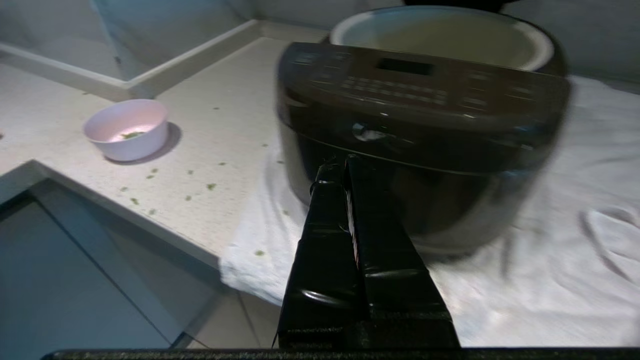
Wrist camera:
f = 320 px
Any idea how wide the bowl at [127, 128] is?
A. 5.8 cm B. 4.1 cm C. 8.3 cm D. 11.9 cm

D. 11.9 cm

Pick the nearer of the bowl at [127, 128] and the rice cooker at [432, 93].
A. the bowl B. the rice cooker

B. the rice cooker

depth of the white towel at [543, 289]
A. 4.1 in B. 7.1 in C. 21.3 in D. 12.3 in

D. 12.3 in

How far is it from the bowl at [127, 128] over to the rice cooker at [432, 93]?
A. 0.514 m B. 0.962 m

A. 0.514 m

